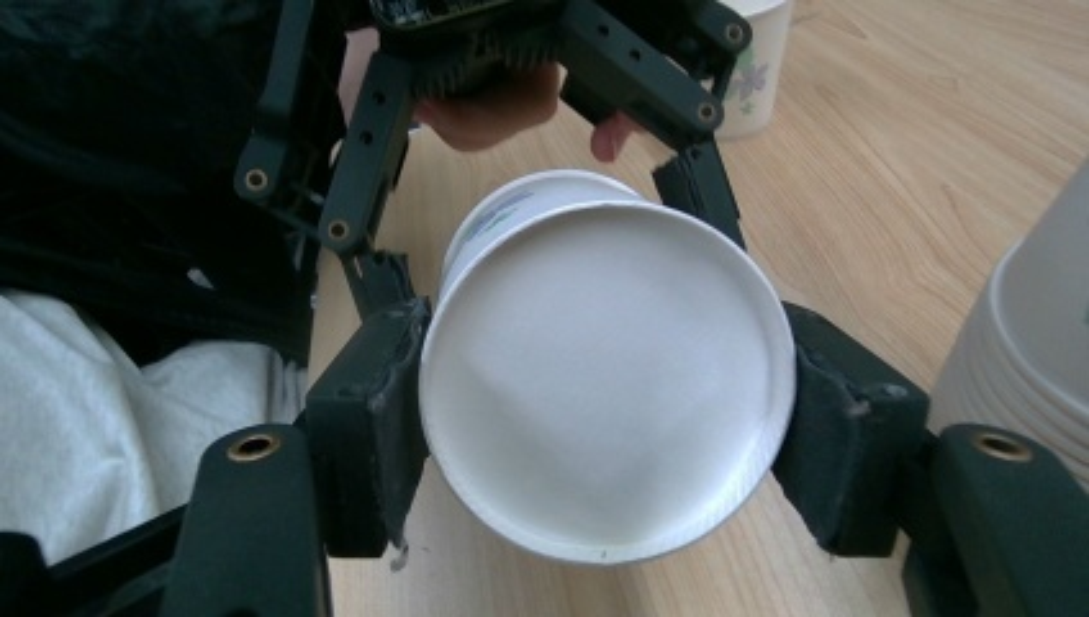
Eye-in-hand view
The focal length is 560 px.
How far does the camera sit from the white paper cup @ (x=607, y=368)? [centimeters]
7.8
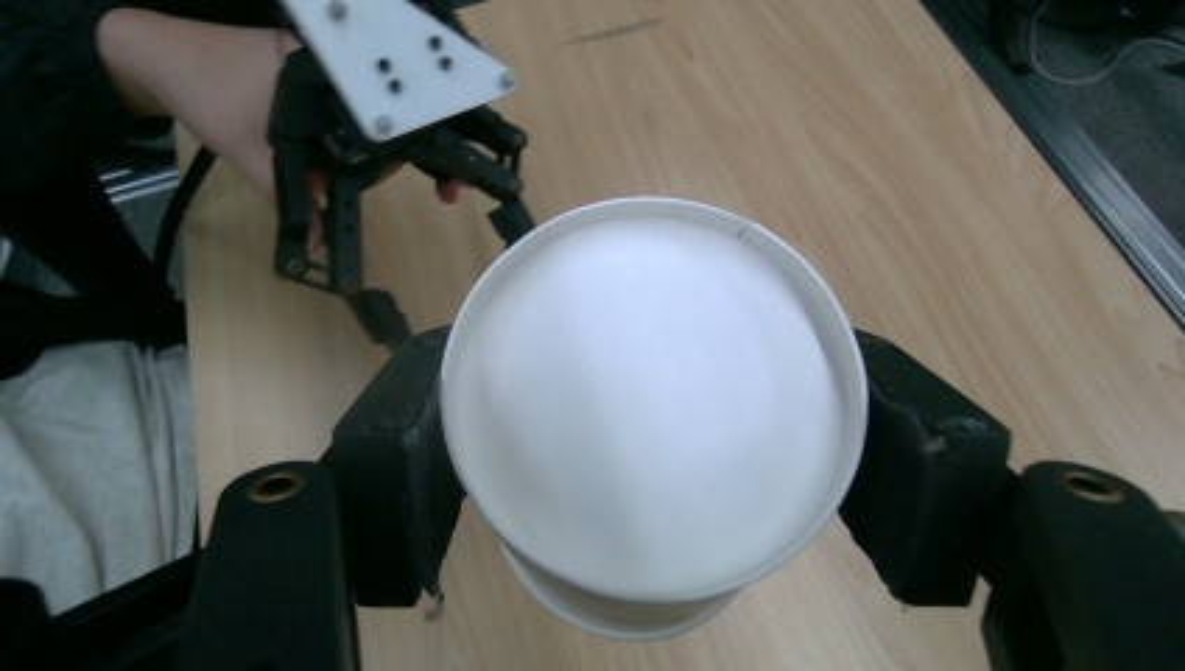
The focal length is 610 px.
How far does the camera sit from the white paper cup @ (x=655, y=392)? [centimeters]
7.9
